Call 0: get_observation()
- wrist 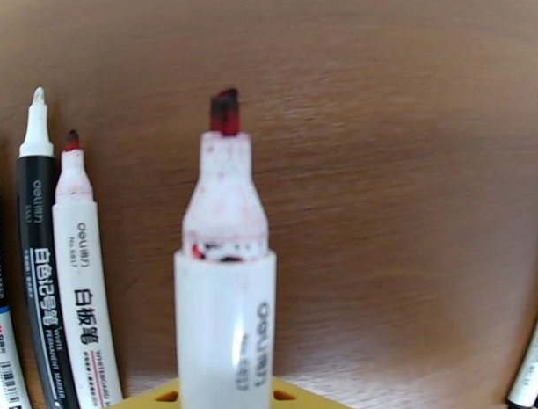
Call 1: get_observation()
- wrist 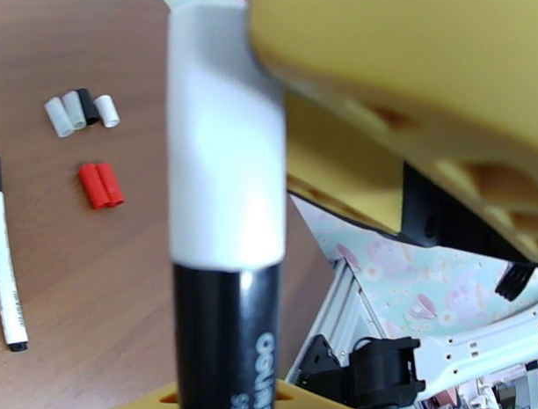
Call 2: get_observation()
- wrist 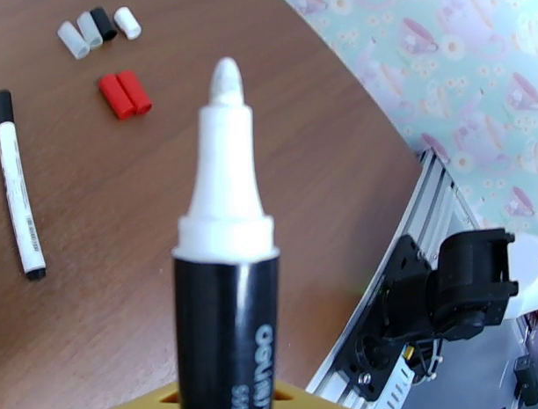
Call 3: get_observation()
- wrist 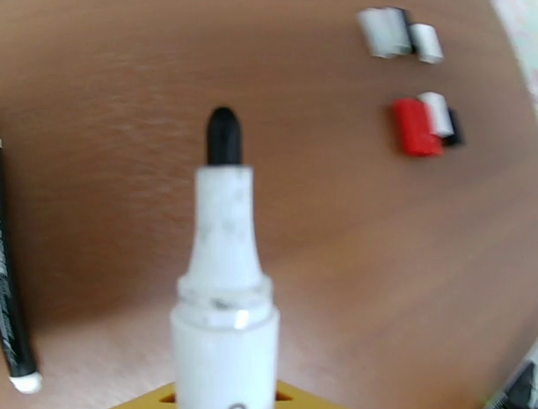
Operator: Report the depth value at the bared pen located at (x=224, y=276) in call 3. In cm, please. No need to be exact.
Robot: roughly 5 centimetres
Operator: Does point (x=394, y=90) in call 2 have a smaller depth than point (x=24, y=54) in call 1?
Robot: no
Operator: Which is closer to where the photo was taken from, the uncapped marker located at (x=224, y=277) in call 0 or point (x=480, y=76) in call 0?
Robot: the uncapped marker located at (x=224, y=277) in call 0
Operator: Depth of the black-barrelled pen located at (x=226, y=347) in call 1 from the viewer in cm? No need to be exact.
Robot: roughly 5 centimetres
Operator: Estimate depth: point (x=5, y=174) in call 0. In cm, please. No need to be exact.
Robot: roughly 11 centimetres
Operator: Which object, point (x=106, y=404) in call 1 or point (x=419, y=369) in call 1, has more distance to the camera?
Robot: point (x=419, y=369) in call 1
